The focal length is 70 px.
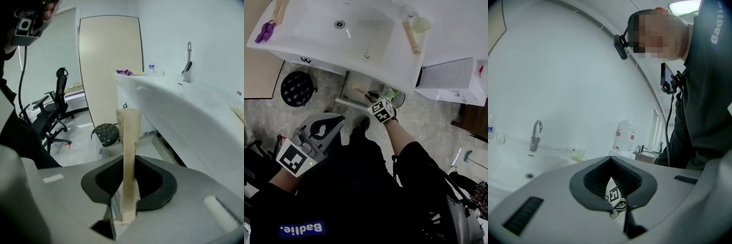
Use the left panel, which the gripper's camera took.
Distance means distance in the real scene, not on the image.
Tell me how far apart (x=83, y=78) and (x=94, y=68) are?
0.709ft

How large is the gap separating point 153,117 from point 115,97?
0.940m

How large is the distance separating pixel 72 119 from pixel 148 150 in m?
1.849

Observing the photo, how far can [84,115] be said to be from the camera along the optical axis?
5.496 feet

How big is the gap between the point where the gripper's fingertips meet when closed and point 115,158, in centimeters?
2.4

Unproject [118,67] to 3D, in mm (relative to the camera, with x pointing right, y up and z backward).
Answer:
(-65, 762, -871)

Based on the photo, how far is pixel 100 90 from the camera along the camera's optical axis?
3.286 feet

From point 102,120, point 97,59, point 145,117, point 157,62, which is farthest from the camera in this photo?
point 102,120

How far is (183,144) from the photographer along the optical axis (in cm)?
12.7

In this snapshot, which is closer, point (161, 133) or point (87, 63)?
point (161, 133)

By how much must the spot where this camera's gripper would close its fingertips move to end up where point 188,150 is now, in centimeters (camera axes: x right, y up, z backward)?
(13.6, -1.5, -0.7)

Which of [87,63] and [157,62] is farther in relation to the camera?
[87,63]

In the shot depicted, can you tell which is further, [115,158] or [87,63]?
[87,63]

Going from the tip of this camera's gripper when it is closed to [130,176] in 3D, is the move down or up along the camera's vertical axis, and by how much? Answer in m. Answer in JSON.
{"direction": "down", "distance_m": 0.027}

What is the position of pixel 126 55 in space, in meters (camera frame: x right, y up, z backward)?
(0.024, 0.933, -0.797)

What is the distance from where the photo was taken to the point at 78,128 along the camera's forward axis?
1.370 m

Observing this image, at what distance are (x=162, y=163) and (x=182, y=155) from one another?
12.8 cm

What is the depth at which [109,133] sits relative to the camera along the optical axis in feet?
2.752

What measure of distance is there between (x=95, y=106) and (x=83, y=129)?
546 millimetres

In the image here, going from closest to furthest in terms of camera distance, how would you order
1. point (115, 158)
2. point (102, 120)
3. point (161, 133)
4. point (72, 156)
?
point (115, 158)
point (161, 133)
point (72, 156)
point (102, 120)

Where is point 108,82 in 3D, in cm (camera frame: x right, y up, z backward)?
(-20.5, 55.8, -95.9)

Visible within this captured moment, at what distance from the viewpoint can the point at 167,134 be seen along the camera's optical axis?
18.0 centimetres

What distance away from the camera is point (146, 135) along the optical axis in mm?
310

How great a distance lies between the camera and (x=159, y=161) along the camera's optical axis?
0.074 m

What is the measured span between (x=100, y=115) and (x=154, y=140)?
104.5cm

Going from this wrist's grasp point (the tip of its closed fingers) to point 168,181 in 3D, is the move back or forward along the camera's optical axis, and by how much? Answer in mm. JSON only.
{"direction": "back", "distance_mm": 66}

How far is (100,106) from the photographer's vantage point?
111.7cm
